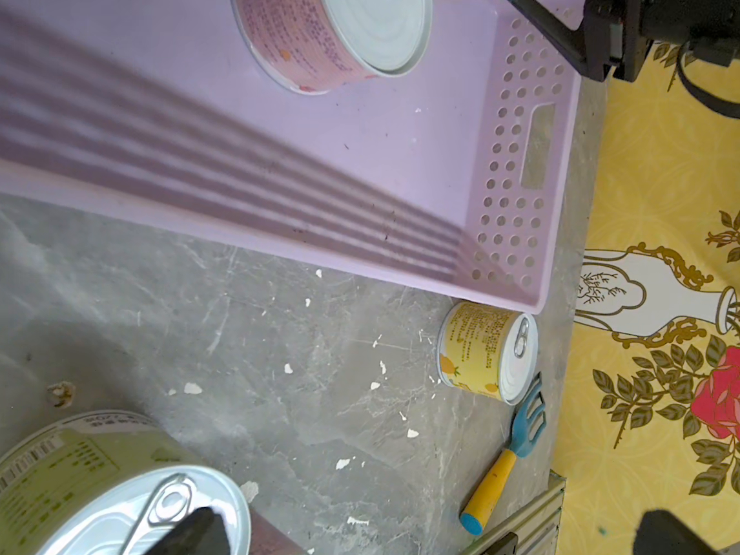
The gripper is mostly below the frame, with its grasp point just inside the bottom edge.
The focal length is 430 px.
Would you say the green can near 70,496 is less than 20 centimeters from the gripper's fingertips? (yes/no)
yes
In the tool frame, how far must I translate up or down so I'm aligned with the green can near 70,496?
2.5 centimeters down
